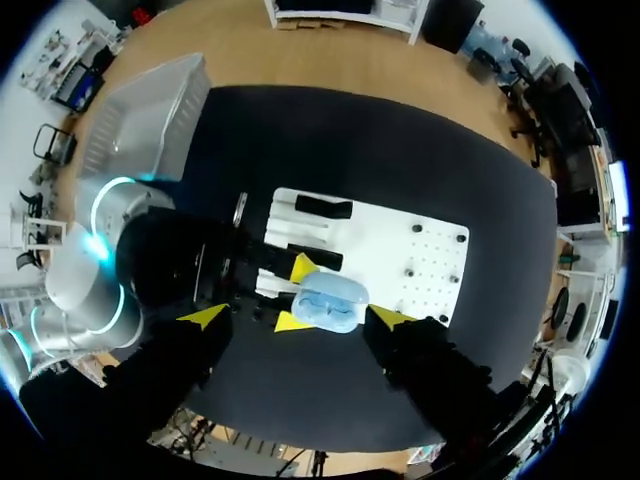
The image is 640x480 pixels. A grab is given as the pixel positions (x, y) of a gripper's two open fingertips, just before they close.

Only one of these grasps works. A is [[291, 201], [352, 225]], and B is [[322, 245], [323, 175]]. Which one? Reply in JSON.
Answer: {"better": "A", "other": "blocked"}

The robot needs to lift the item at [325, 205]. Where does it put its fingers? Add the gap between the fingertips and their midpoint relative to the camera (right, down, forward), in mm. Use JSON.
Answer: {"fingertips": [[291, 202], [355, 215]], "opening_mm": 84, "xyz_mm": [21, -31, 265]}

